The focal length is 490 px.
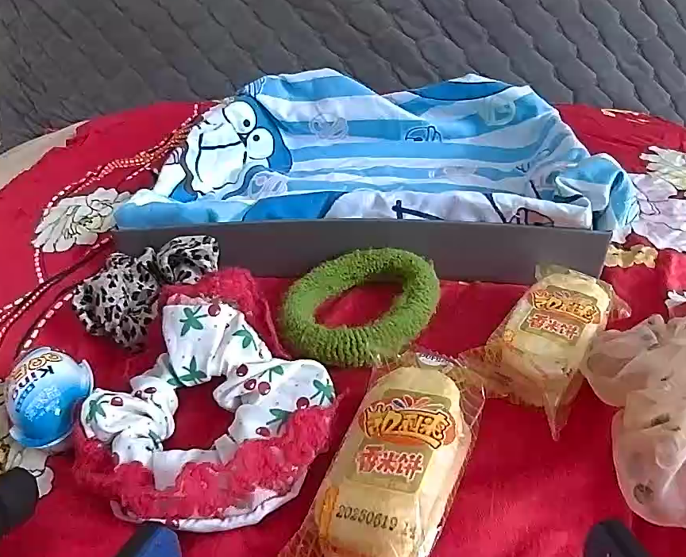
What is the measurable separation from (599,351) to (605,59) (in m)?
0.631

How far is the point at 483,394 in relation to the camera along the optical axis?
0.572 ft

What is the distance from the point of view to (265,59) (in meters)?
0.655

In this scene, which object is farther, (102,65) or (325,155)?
(102,65)

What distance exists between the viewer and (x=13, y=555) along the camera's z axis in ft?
0.451

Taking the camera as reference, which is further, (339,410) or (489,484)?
(339,410)

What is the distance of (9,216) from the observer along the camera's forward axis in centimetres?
37.2

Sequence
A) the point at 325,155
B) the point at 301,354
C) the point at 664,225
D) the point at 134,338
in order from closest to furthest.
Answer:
the point at 301,354
the point at 134,338
the point at 664,225
the point at 325,155

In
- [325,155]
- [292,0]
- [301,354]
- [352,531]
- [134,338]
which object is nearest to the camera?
[352,531]

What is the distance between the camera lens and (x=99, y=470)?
158 millimetres

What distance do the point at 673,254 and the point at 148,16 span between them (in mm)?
731

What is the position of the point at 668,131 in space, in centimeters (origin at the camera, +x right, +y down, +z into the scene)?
(37.2, -19.8, 46.9)

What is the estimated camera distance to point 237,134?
427 millimetres

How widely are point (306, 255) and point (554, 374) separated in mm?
154

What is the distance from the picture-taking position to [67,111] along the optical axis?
2.262 ft

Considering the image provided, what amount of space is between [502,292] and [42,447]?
0.244 m

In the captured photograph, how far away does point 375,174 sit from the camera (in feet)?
1.241

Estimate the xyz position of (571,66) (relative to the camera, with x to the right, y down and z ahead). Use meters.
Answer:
(0.316, -0.328, 0.612)

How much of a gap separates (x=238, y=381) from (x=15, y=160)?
0.608 metres

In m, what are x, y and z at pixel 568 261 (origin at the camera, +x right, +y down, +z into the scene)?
(0.122, -0.013, 0.248)

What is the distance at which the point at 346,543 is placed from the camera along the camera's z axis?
13.2 centimetres

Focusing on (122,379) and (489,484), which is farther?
(122,379)

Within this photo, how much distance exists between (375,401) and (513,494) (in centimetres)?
6.1
